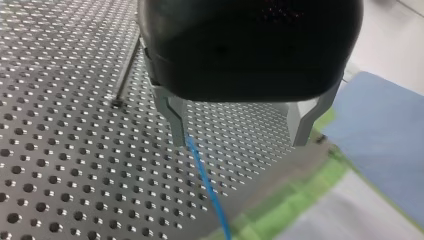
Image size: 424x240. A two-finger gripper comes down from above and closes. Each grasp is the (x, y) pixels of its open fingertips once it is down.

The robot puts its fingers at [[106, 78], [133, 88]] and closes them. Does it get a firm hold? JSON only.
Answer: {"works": true}

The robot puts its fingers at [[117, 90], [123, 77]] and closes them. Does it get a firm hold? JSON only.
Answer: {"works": false, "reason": "too_narrow"}

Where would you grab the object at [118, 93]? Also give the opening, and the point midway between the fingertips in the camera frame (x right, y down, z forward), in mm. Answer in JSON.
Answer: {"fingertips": [[108, 79], [131, 87]], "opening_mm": 30, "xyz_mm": [-124, -60, 395]}

